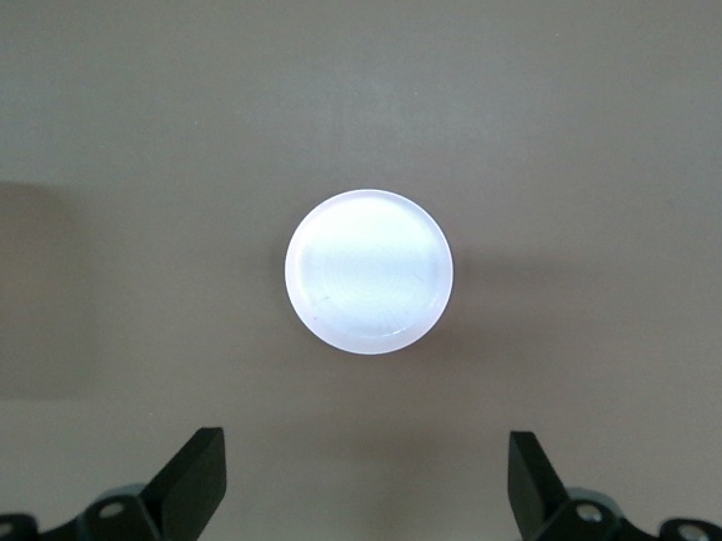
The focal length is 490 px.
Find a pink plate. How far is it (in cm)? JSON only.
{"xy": [369, 272], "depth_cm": 54.6}
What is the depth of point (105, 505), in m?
0.12
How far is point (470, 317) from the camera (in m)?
0.56
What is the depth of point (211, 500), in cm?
13.9
